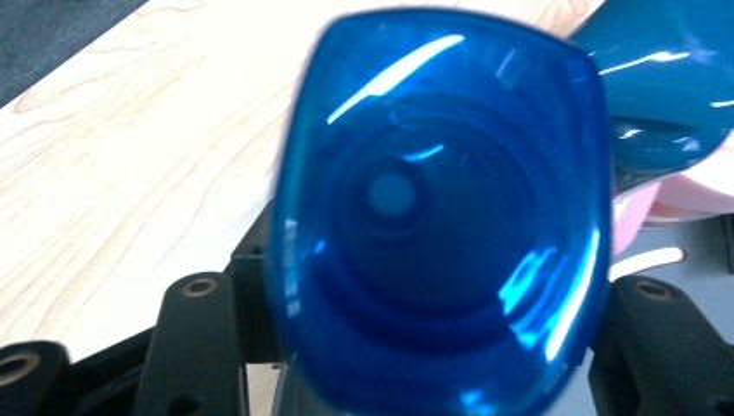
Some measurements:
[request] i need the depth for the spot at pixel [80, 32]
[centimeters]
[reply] 97.1 cm.
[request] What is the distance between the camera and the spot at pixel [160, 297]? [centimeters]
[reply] Looks like 19.9 cm.
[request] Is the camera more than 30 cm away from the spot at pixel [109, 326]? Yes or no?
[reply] no
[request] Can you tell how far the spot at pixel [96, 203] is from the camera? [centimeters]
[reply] 21.1 cm or so.
